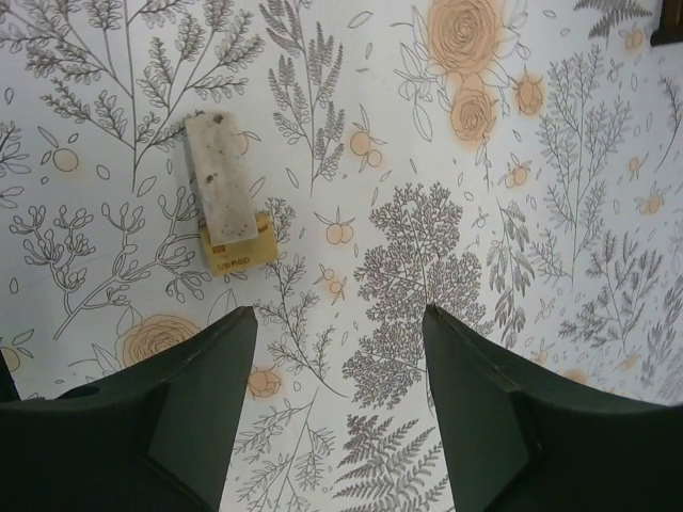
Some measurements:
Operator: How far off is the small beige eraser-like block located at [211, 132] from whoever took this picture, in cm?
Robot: 17.3 centimetres
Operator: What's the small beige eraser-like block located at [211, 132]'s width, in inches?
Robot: 0.8 inches
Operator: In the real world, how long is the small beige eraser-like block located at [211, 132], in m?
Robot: 0.054 metres
